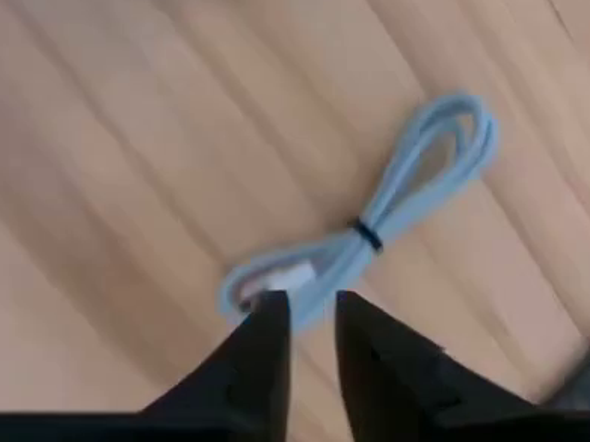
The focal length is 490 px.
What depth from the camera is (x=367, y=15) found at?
0.561 ft

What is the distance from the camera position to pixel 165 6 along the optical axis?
0.160 metres

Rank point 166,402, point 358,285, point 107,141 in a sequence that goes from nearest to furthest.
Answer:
point 166,402
point 107,141
point 358,285

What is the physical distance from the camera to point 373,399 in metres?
0.078

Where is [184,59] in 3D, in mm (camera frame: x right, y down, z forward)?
(-38, -55, 164)

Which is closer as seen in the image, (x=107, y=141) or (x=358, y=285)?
(x=107, y=141)

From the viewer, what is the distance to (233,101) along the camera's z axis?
169 mm

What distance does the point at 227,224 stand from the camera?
0.176m

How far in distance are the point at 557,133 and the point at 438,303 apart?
80mm

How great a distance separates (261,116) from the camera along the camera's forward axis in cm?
17.1

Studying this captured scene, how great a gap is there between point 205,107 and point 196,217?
39mm

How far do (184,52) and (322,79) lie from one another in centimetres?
4.8

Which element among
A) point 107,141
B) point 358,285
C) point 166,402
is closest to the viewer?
point 166,402

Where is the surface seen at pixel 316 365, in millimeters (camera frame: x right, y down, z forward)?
(8, 57, 191)

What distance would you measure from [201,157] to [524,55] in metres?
0.124

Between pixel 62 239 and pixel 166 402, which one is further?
pixel 62 239

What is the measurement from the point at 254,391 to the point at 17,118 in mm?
142

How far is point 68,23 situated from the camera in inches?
6.15

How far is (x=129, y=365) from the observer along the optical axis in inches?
7.03

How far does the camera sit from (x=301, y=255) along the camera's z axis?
0.179m

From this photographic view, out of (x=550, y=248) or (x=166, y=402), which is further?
(x=550, y=248)

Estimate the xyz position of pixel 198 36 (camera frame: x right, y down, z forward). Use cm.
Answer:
(-3.3, -6.2, 16.4)

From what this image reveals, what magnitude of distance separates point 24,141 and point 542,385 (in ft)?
0.731
